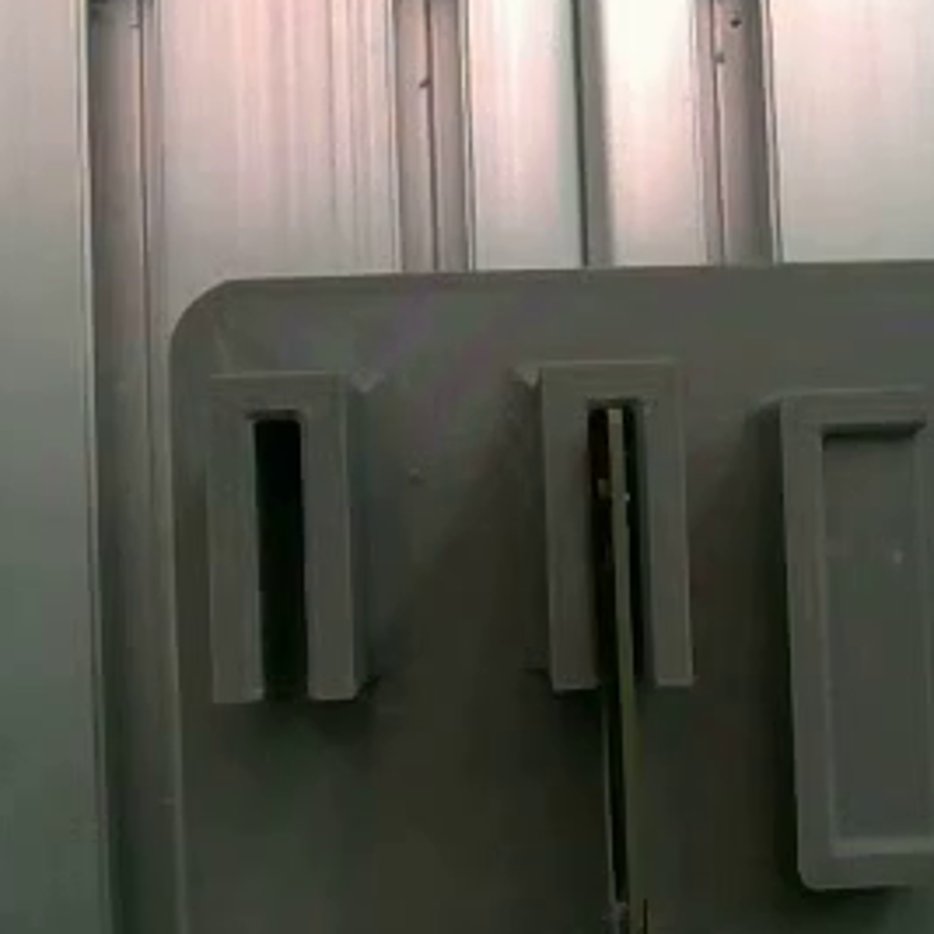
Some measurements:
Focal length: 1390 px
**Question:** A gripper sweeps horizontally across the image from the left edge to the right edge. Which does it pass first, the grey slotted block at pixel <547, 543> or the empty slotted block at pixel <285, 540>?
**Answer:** The empty slotted block

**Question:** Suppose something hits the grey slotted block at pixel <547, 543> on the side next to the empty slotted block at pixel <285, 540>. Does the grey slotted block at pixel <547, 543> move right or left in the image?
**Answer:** Right

